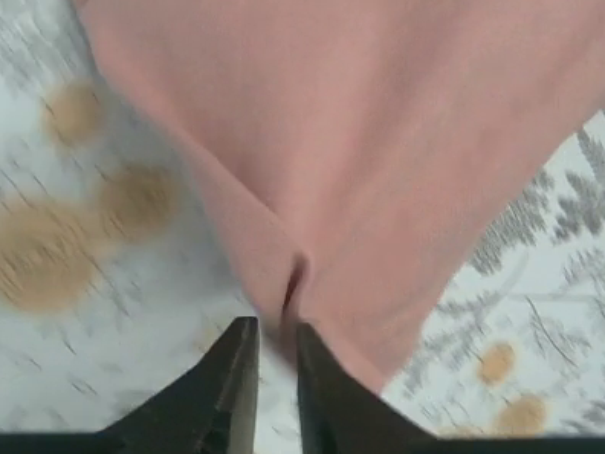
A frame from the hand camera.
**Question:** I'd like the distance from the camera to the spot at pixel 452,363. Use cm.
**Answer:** 28.5 cm

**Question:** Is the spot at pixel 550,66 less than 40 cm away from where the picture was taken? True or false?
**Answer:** True

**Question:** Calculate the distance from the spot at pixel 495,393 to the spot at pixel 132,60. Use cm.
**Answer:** 22.7 cm

